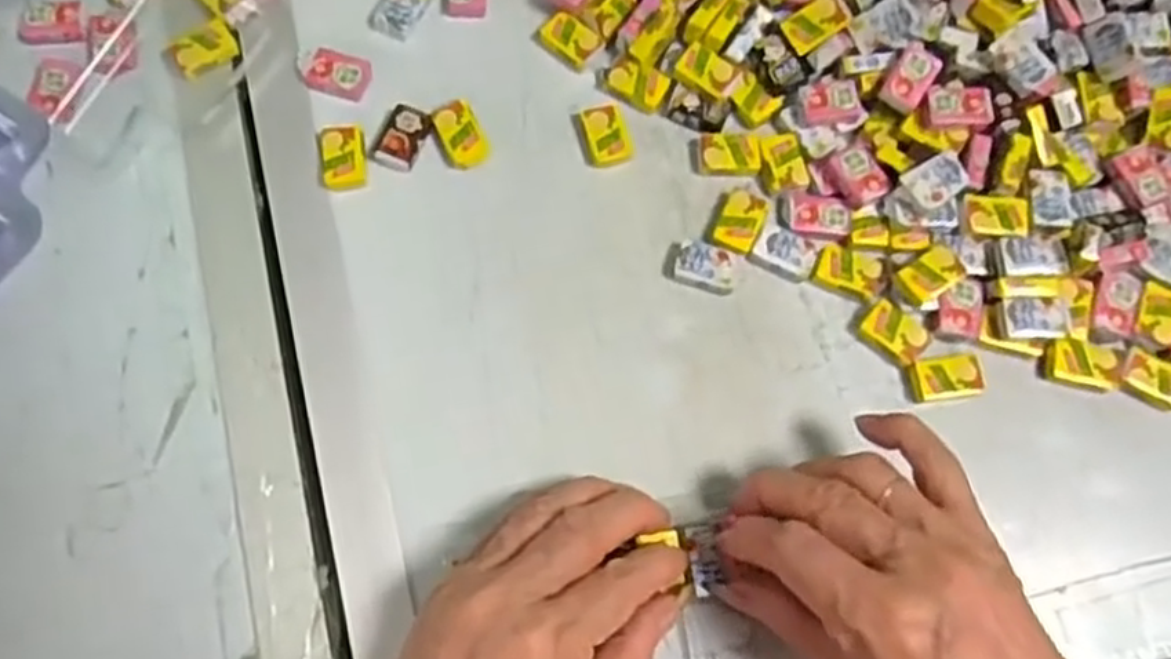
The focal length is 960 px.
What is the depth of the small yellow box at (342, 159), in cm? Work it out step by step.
Edges: (342, 125), (342, 192)
Real size ~ 2.8 cm
Size in pixels = 192 - 125 = 67 px
Distance from the camera = focal length * real size / size in pixels = 960 * 2.8 / 67 = 40.1 cm
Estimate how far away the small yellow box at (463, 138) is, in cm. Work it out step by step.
Edges: (444, 104), (475, 166)
Real size ~ 2.9 cm
Size in pixels = sqrt((475 - 444)**2 + (166 - 104)**2) = 69 px
Distance from the camera = focal length * real size / size in pixels = 960 * 2.9 / 69 = 40.3 cm
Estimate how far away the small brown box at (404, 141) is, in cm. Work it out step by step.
Edges: (417, 108), (386, 166)
Real size ~ 2.8 cm
Size in pixels = sqrt((417 - 386)**2 + (166 - 108)**2) = 66 px
Distance from the camera = focal length * real size / size in pixels = 960 * 2.8 / 66 = 40.7 cm
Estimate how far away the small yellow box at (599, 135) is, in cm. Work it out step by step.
Edges: (594, 106), (613, 166)
Real size ~ 2.7 cm
Size in pixels = sqrt((613 - 594)**2 + (166 - 106)**2) = 63 px
Distance from the camera = focal length * real size / size in pixels = 960 * 2.7 / 63 = 41.1 cm
